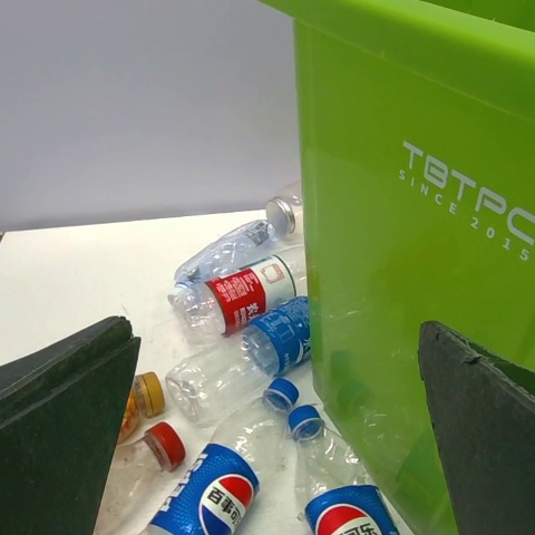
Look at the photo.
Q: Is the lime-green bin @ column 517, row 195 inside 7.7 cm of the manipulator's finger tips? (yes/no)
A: No.
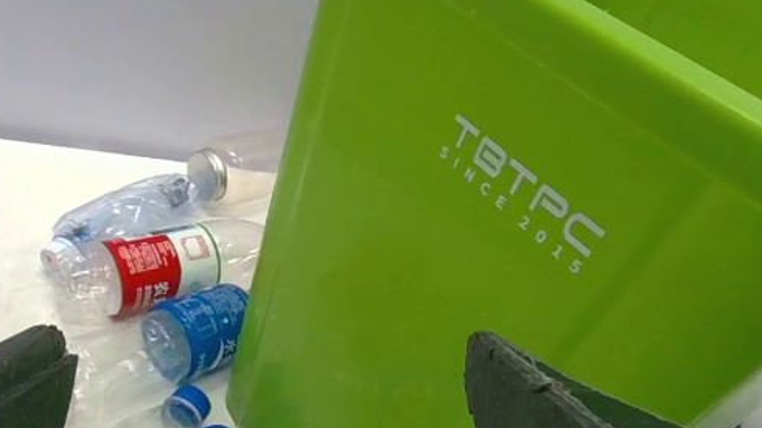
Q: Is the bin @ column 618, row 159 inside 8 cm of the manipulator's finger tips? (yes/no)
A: No.
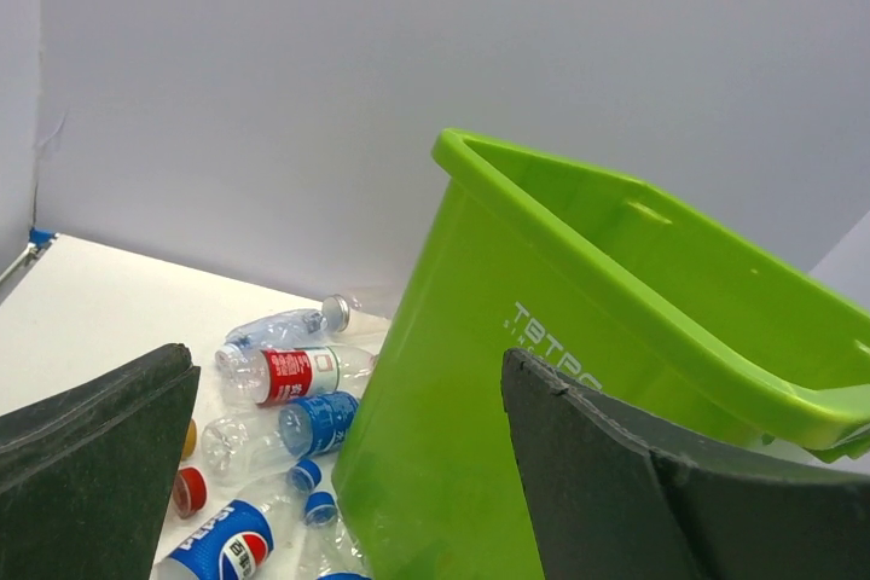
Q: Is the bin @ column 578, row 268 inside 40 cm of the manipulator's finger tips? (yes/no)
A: Yes.
